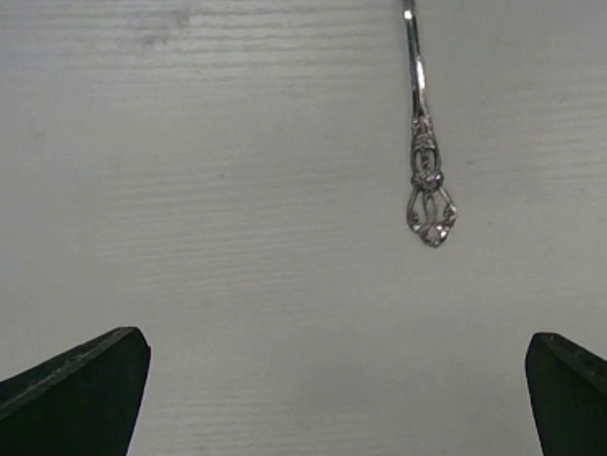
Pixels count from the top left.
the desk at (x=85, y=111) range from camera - 27.1 centimeters.
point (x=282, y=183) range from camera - 26.9 centimeters.
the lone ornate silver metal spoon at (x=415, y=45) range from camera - 26.0 centimeters.
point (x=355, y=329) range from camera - 27.2 centimeters.
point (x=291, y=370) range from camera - 27.5 centimeters.
